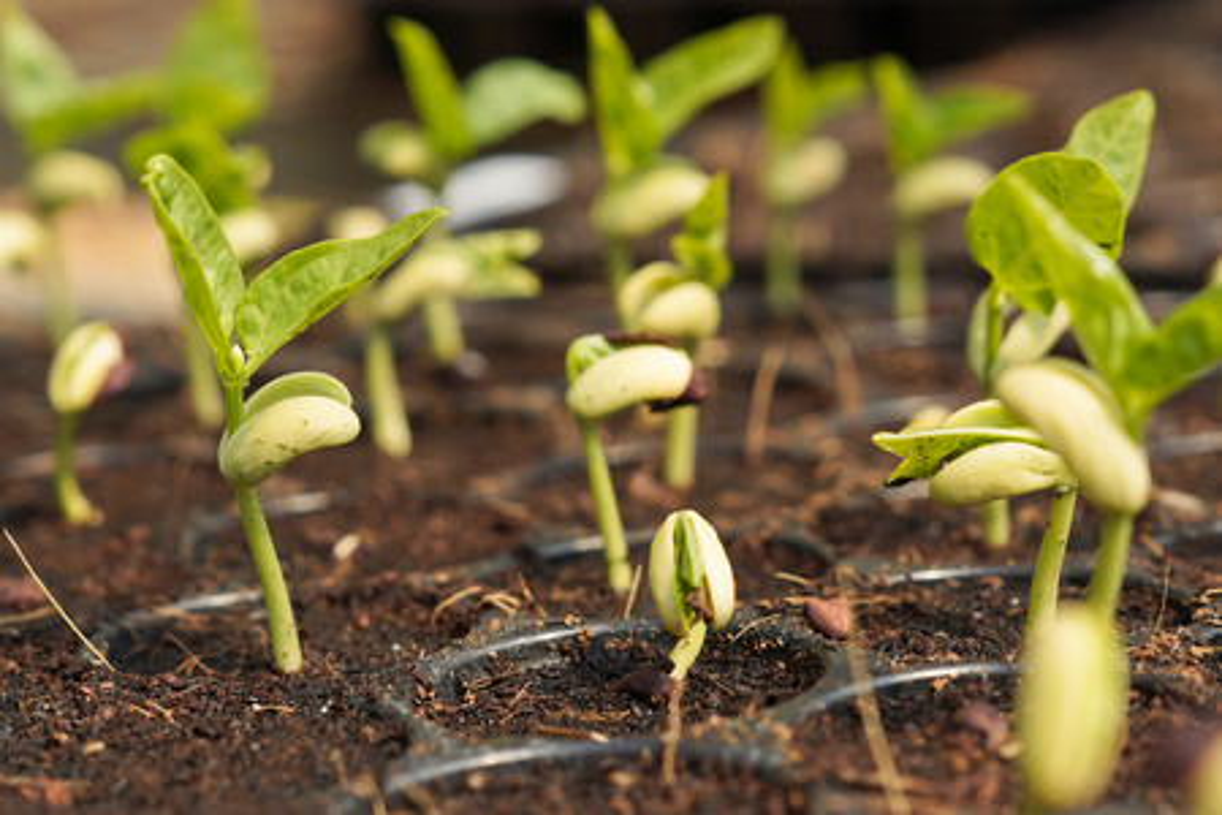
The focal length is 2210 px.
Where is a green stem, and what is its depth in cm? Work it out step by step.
Location: (270, 582)
Edges: (243, 487), (294, 672)
Apparent size = √((294 - 243)² + (672 - 487)²) = 192 px
Physical size ≈ 2.5 cm
Depth = focal length × physical size / apparent size = 2210 × 2.5 / 192 = 28.8 cm
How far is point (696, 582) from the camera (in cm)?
26.6
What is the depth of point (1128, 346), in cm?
23.4
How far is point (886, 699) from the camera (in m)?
0.269
